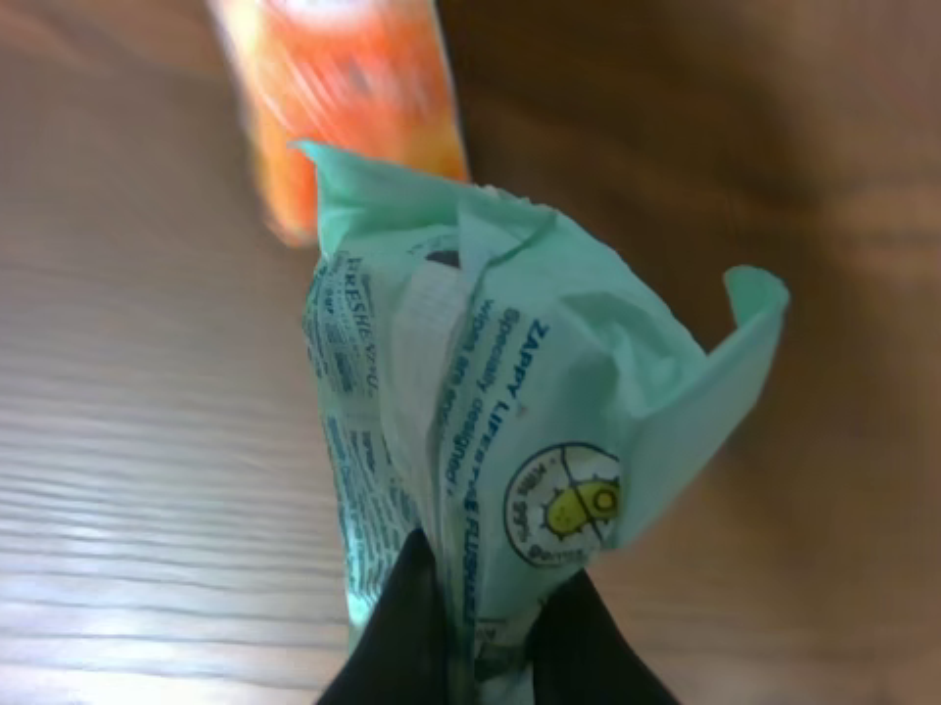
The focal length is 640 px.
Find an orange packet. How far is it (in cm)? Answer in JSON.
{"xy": [342, 59], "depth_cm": 15.1}
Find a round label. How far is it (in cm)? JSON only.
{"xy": [563, 486], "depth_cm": 6.5}
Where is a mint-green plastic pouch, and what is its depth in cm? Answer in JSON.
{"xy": [534, 408], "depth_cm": 6.5}
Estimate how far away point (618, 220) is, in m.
0.215
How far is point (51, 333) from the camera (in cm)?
16.4
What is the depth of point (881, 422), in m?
0.267
